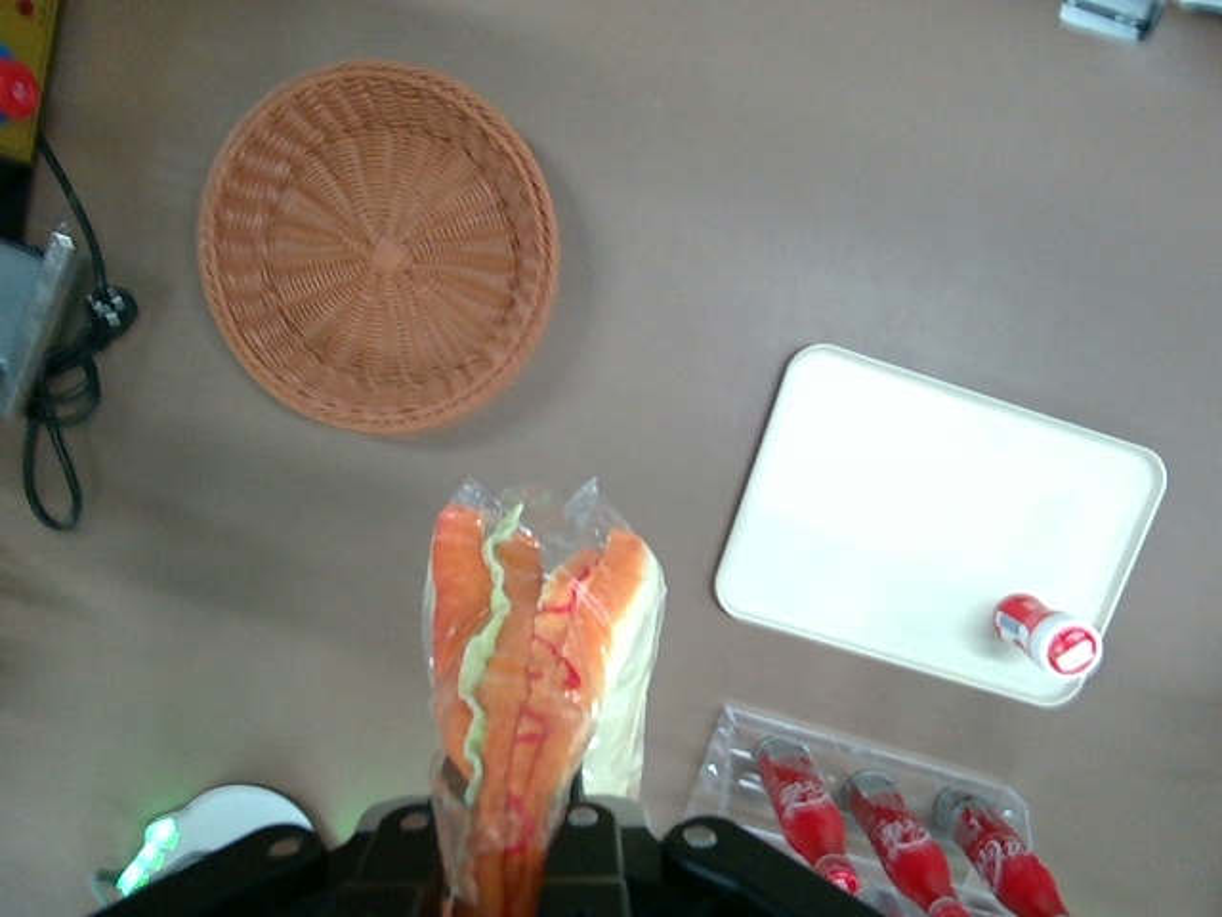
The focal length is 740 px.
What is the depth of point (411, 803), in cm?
11.7
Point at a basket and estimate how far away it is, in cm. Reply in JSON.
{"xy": [379, 249], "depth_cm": 63.6}
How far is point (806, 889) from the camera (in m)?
0.097
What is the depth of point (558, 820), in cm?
11.4
